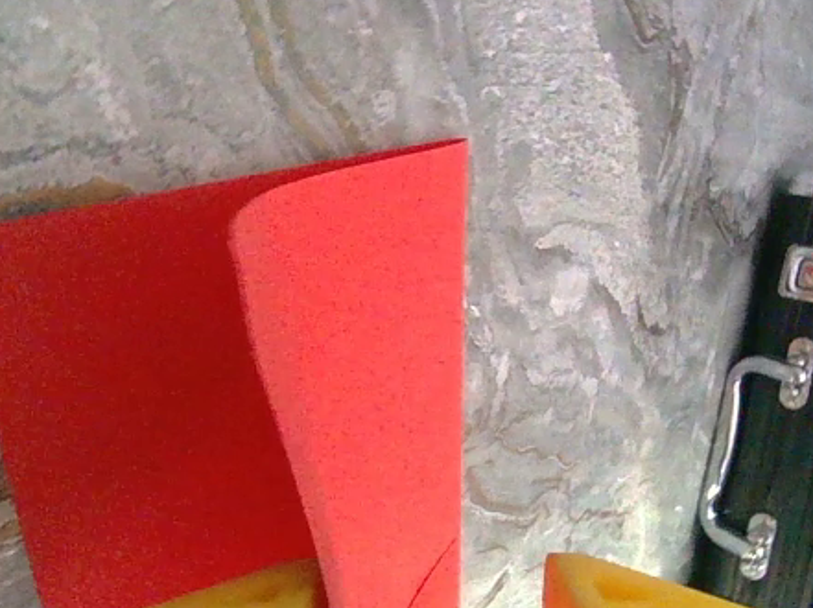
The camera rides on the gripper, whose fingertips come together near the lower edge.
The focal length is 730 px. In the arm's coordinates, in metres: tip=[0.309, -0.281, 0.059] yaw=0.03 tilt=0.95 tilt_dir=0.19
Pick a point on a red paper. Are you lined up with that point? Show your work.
Red paper: pixel (168, 409)
Going straight down, the gripper lands at: (253, 506)
Gap right in the image ~ -0.010 m
Gap up in the image ~ 0.020 m
Image right, in the arm's axes = (cos(yaw), sin(yaw)) = (cos(0.03), sin(0.03)) = (1.000, 0.030)
Image up, in the arm's axes = (-sin(yaw), cos(yaw)) = (-0.030, 1.000)
Move = gap right * image right + gap up * image up = -0.010 * (1.000, 0.030) + 0.020 * (-0.030, 1.000) = (-0.011, 0.020) m
Goal = tip + move = (0.309, -0.281) + (-0.011, 0.020) = (0.298, -0.261) m
Distance to move = sqrt((-0.011)**2 + 0.020**2) = 0.023 m
Lined up (within 0.02 m)? 0.023 >= 0.02, so no
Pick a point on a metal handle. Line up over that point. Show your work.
Metal handle: pixel (751, 548)
Going straight down, the gripper lands at: (253, 506)
Gap right in the image ~ 0.296 m
Gap up in the image ~ -0.167 m
Image right, in the arm's axes = (cos(yaw), sin(yaw)) = (cos(0.03), sin(0.03)) = (1.000, 0.030)
Image up, in the arm's axes = (-sin(yaw), cos(yaw)) = (-0.030, 1.000)
Move = gap right * image right + gap up * image up = 0.296 * (1.000, 0.030) + (-0.167) * (-0.030, 1.000) = (0.301, -0.158) m
Goal = tip + move = (0.309, -0.281) + (0.301, -0.158) = (0.610, -0.439) m
Distance to move = sqrt(0.301**2 + (-0.158)**2) = 0.340 m
Lined up before the move (within 0.02 m)? 0.340 >= 0.02, so no
